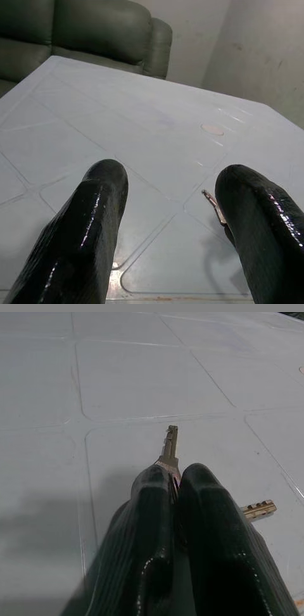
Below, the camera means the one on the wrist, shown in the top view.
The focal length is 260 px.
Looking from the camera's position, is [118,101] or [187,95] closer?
[118,101]

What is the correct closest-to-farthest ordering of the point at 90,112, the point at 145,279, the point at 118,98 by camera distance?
the point at 145,279, the point at 90,112, the point at 118,98

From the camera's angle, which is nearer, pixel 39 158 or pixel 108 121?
pixel 39 158

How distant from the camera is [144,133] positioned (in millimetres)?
427

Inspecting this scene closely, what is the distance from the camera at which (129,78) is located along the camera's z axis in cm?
76.7

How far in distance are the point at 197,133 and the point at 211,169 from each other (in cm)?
13.2

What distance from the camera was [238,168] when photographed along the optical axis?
0.093 m

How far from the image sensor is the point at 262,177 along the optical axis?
8.4 centimetres

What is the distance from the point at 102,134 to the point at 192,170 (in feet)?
0.461

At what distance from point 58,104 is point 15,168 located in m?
0.206

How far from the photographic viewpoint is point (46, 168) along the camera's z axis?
273 millimetres

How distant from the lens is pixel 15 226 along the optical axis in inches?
7.80

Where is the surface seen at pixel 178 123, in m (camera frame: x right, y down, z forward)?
(0.053, -0.058, 0.519)

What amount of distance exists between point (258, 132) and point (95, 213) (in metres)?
0.607

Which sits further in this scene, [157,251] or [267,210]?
[157,251]

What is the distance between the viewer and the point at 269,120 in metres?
0.742

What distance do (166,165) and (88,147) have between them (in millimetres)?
105

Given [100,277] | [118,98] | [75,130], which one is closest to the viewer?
[100,277]

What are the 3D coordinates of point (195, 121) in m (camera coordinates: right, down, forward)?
(0.094, -0.064, 0.552)

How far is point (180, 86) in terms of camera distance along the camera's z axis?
0.835m

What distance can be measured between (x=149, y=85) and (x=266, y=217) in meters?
0.720

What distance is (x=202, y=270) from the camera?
208mm

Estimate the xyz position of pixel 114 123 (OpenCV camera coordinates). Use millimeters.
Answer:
(-63, -48, 432)
